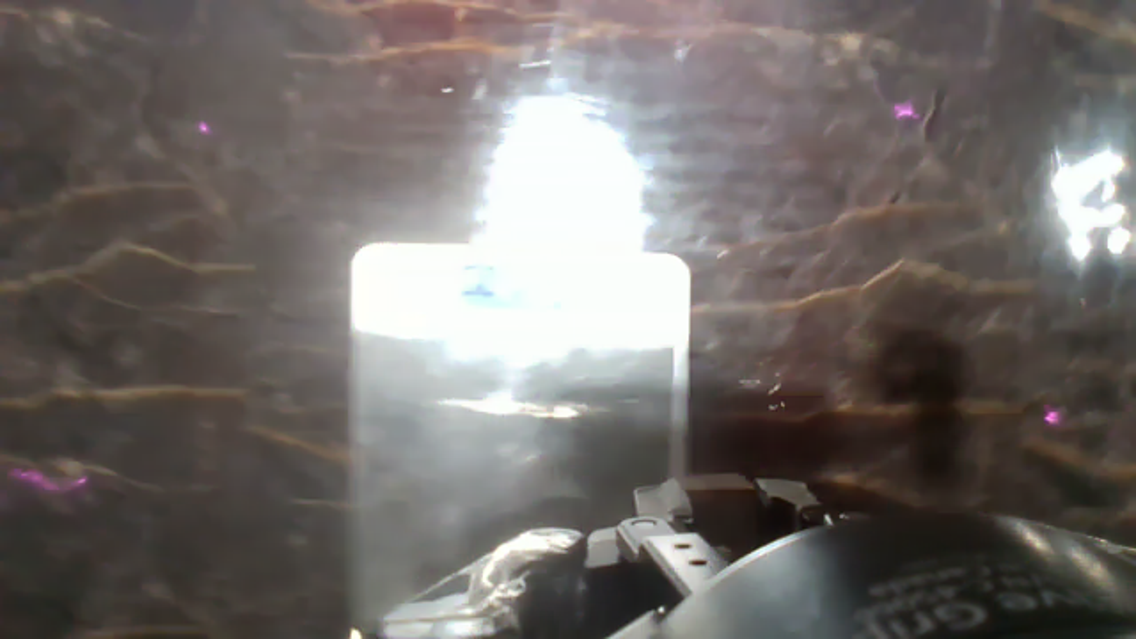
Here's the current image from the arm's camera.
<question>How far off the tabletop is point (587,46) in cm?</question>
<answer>0.0 cm</answer>
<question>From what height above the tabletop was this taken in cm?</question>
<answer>26.7 cm</answer>
